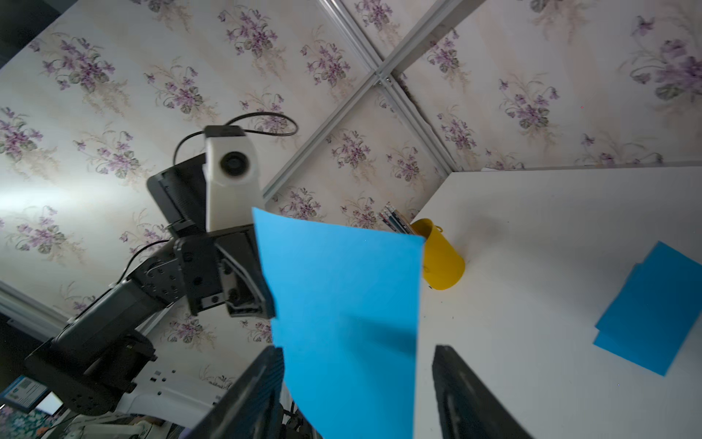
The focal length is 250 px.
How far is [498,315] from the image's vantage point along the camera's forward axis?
1.323ft

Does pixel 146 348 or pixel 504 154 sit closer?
pixel 146 348

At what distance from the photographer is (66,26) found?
538 mm

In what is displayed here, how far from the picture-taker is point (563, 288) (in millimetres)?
359

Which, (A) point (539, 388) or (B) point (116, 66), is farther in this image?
(B) point (116, 66)

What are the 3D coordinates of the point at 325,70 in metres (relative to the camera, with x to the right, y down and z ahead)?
(-0.081, -0.397, 0.713)

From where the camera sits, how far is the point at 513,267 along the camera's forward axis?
1.442 feet

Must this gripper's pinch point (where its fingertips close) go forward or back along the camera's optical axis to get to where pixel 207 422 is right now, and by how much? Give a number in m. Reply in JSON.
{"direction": "back", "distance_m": 0.033}

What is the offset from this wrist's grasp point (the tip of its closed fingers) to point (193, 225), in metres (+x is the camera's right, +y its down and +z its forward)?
(-0.173, -0.043, 0.169)

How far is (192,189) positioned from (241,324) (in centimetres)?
61.0

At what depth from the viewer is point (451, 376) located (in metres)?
0.074

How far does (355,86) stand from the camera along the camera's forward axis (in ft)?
2.433

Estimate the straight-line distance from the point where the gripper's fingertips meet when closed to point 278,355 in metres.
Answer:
0.029

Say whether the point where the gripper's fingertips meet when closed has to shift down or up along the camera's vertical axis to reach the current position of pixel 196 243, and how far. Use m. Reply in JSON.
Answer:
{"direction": "up", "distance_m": 0.031}

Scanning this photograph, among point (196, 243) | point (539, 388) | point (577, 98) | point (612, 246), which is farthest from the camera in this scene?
point (577, 98)

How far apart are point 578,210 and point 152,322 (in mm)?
969

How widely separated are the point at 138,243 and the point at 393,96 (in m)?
0.803

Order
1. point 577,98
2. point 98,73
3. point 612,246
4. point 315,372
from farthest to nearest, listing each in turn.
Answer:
point 98,73 > point 577,98 > point 612,246 > point 315,372

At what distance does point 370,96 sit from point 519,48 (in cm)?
40.8

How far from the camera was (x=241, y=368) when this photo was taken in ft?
2.484

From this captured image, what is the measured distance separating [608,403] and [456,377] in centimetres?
33.1

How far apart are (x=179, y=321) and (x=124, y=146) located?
44.8 centimetres

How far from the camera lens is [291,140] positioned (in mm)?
713

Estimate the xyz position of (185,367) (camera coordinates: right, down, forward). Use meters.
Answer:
(-0.488, 0.405, 0.712)

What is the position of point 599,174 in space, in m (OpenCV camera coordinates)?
(0.439, -0.072, 0.438)

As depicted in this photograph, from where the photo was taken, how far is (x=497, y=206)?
1.871ft

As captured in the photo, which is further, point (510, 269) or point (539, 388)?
point (510, 269)
